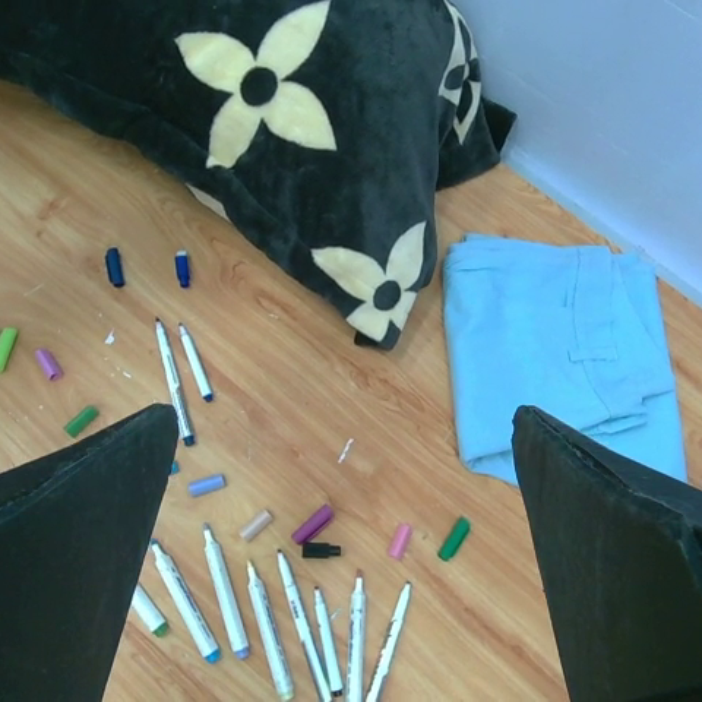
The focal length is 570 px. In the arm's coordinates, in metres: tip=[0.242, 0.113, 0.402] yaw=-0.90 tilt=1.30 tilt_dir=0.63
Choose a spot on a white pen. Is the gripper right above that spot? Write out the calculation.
White pen: pixel (201, 632)
Spot straight below the gripper: (285, 552)
Gap right in the picture: about -0.065 m
Gap up in the picture: about -0.062 m
Picture right, in the arm's axes = (cos(yaw), sin(yaw)) = (cos(-0.90), sin(-0.90)) = (0.622, -0.783)
Picture up, in the arm's axes = (-sin(yaw), cos(yaw)) = (0.783, 0.622)
Move = gap right * picture right + gap up * picture up = -0.065 * (0.622, -0.783) + (-0.062) * (0.783, 0.622) = (-0.089, 0.012) m
Goal = tip + move = (0.242, 0.113) + (-0.089, 0.012) = (0.153, 0.125) m
Distance to move = sqrt((-0.089)^2 + 0.012^2) = 0.090 m
Lined up (within 0.02 m)? 0.090 >= 0.02, so no
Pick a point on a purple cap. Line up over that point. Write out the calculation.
Purple cap: pixel (318, 522)
Spot straight below the gripper: (285, 552)
Gap right in the picture: about 0.026 m
Gap up in the picture: about 0.025 m
Picture right, in the arm's axes = (cos(yaw), sin(yaw)) = (cos(-0.90), sin(-0.90)) = (0.622, -0.783)
Picture up, in the arm's axes = (-sin(yaw), cos(yaw)) = (0.783, 0.622)
Move = gap right * picture right + gap up * picture up = 0.026 * (0.622, -0.783) + 0.025 * (0.783, 0.622) = (0.036, -0.005) m
Goal = tip + move = (0.242, 0.113) + (0.036, -0.005) = (0.278, 0.108) m
Distance to move = sqrt(0.036^2 + (-0.005)^2) = 0.036 m
Lined up before moving (within 0.02 m)? 0.036 >= 0.02, so no
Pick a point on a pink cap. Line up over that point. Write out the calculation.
Pink cap: pixel (402, 537)
Spot straight below the gripper: (285, 552)
Gap right in the picture: about 0.104 m
Gap up in the picture: about 0.015 m
Picture right, in the arm's axes = (cos(yaw), sin(yaw)) = (cos(-0.90), sin(-0.90)) = (0.622, -0.783)
Picture up, in the arm's axes = (-sin(yaw), cos(yaw)) = (0.783, 0.622)
Move = gap right * picture right + gap up * picture up = 0.104 * (0.622, -0.783) + 0.015 * (0.783, 0.622) = (0.076, -0.072) m
Goal = tip + move = (0.242, 0.113) + (0.076, -0.072) = (0.318, 0.041) m
Distance to move = sqrt(0.076^2 + (-0.072)^2) = 0.105 m
Lined up before moving (within 0.02 m)? 0.105 >= 0.02, so no
